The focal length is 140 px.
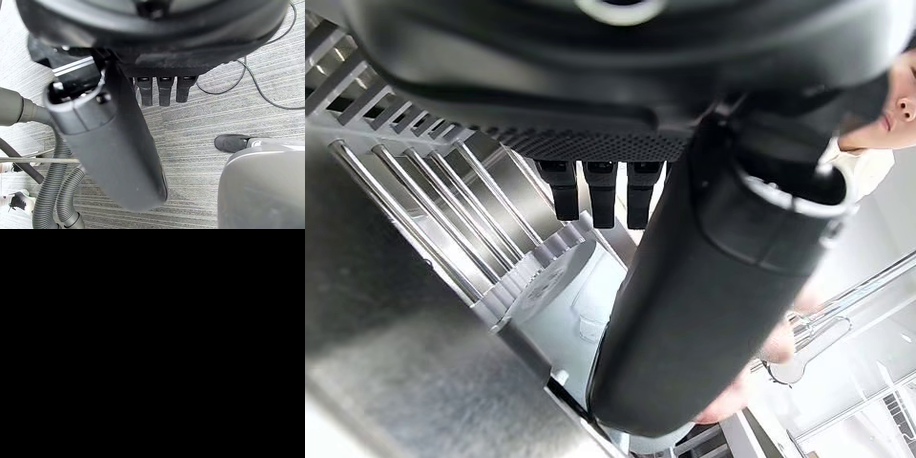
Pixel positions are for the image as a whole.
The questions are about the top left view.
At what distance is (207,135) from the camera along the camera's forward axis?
22.95 inches

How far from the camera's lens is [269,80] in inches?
20.06

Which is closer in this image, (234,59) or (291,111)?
(234,59)

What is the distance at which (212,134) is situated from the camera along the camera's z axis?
1.889ft

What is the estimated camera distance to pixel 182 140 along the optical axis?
0.628 metres

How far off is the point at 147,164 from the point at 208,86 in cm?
59.7

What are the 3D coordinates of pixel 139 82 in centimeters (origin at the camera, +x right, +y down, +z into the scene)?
(-1.3, -2.9, 11.9)

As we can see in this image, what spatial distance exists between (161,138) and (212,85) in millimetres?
316

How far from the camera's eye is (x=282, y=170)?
0.463 feet

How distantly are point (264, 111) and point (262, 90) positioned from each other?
0.074 metres

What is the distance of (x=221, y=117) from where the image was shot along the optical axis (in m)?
0.566

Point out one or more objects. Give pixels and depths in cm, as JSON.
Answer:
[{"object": "floor", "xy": [214, 109], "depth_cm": 58.0}]

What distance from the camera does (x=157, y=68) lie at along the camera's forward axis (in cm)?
8.7

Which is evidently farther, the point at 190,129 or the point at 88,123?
the point at 190,129

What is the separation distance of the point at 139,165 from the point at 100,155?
18 millimetres

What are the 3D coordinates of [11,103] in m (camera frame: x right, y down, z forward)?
(-0.315, -0.032, 0.316)

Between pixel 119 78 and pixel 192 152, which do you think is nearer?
pixel 119 78

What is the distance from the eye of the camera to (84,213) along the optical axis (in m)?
0.830
